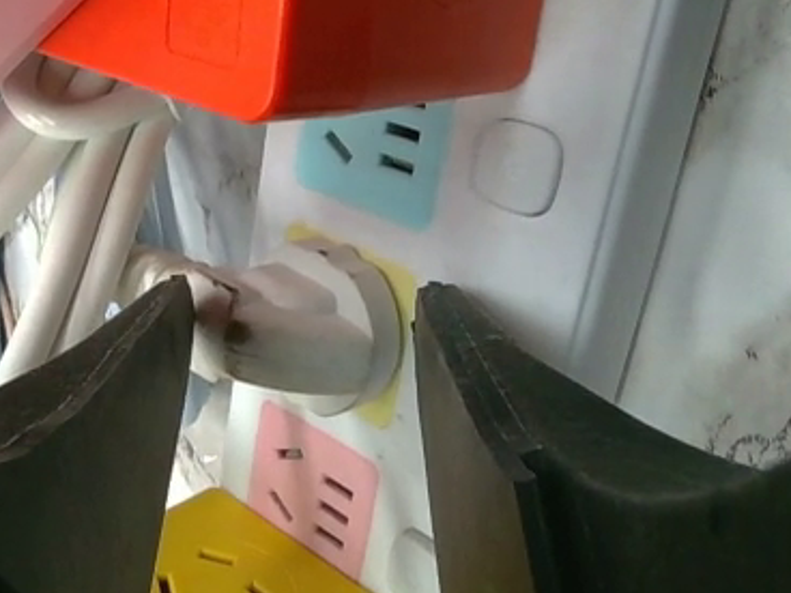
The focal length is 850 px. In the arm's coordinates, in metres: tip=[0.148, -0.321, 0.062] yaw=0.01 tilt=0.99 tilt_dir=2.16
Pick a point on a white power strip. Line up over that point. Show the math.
White power strip: pixel (523, 198)
Spot straight below the gripper: (346, 295)
Gap right in the picture ≈ 0.032 m
Gap up in the picture ≈ 0.020 m
Picture right, in the arm's axes = (cos(yaw), sin(yaw)) = (cos(0.01), sin(0.01)) = (1.000, 0.010)
Picture up, in the arm's axes = (-sin(yaw), cos(yaw)) = (-0.010, 1.000)
Move = gap right × picture right + gap up × picture up = 0.032 × (1.000, 0.010) + 0.020 × (-0.010, 1.000) = (0.032, 0.020) m
Target = tip + move = (0.148, -0.321) + (0.032, 0.020) = (0.180, -0.301) m
Length of the move = √(0.032² + 0.020²) = 0.038 m
Already lined up (within 0.02 m)? 0.038 ≥ 0.02, so no
